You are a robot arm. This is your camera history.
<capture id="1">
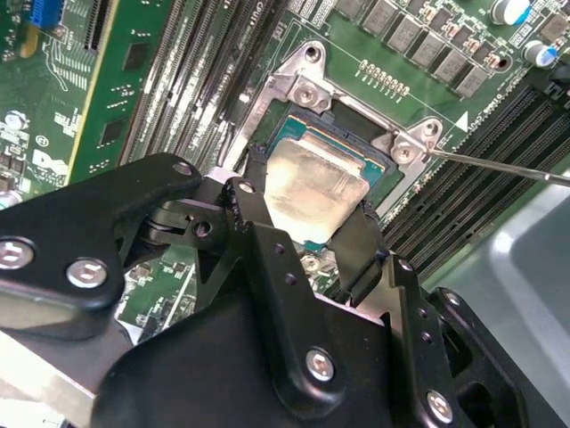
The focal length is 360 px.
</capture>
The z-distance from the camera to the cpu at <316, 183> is 5.6 in.
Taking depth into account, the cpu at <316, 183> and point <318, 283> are 2.8 in apart.
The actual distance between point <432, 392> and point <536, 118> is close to 4.7 in.
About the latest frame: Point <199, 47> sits 5.0 in from the camera.
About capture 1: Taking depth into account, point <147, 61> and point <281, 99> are 1.9 in apart.
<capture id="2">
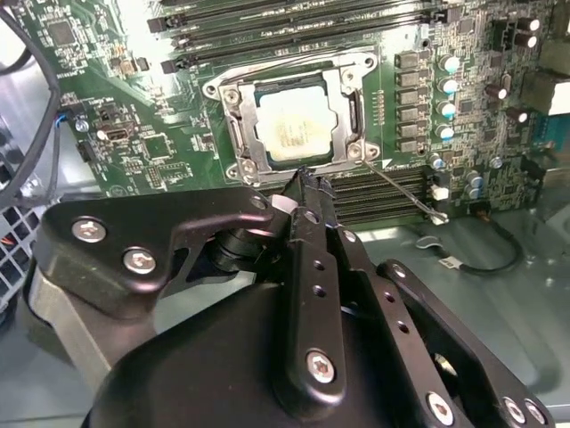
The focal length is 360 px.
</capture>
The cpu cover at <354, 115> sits 8.4 in from the camera.
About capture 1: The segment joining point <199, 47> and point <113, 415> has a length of 4.6 in.
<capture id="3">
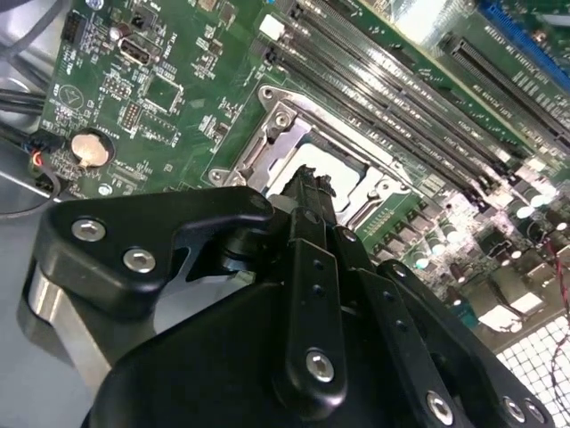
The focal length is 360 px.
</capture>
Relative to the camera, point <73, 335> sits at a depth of 2.6 in.
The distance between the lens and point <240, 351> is 2.6 in.
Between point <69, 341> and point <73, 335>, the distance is 0.1 in.
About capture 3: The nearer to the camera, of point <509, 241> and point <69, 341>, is point <69, 341>.
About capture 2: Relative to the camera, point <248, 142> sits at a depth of 8.8 in.
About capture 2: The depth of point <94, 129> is 8.9 in.
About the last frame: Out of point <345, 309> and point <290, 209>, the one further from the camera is point <290, 209>.
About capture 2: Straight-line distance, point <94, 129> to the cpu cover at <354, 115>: 6.5 in.
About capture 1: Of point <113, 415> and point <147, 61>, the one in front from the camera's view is point <113, 415>.
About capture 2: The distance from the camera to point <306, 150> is 8.8 in.
